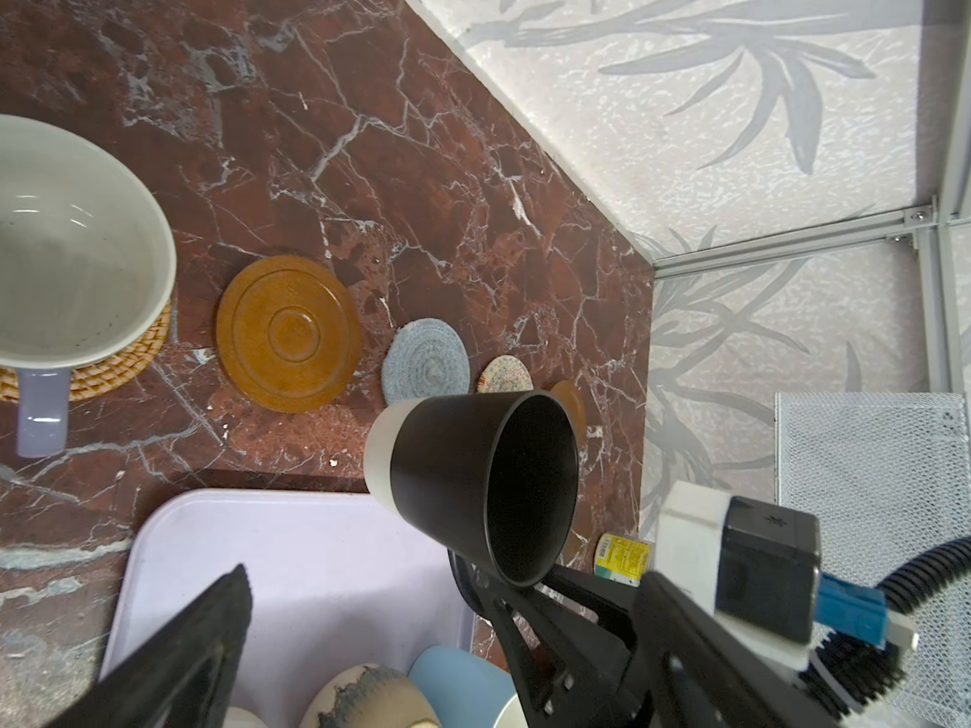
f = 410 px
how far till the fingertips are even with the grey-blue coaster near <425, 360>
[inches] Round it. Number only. 12
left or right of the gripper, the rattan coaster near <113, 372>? left
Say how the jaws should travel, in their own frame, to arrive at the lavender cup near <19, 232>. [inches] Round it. left by 8; up by 2; forward by 6
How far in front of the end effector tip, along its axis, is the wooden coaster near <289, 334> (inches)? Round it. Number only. 9
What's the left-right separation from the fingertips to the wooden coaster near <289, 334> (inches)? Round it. left by 4
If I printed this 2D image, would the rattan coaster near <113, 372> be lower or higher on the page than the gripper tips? higher
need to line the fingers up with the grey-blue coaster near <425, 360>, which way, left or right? left
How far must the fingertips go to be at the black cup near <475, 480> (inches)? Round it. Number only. 3
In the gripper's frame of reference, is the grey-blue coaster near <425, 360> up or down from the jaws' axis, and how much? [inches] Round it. down by 3
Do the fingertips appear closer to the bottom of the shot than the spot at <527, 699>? no
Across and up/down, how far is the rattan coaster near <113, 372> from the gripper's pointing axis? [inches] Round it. left by 7; down by 1
